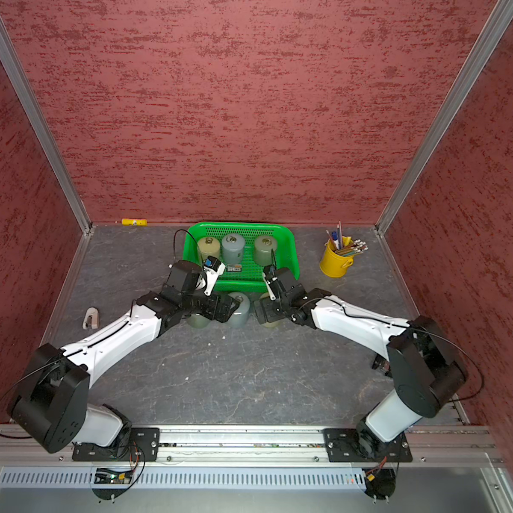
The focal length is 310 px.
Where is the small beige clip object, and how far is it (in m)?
(91, 314), 0.960 m
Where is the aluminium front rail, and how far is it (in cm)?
(188, 457), 74.6 cm
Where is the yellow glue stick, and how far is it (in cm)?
(136, 222), 124.7 cm
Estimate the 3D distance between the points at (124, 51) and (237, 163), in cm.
44.8
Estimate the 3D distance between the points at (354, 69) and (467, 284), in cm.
66.1
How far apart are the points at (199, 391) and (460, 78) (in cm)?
110.0
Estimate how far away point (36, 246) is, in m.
0.944
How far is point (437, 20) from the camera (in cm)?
74.4
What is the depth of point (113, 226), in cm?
124.0
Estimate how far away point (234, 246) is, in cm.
105.7
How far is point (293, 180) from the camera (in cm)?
111.1
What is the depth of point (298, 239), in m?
1.198
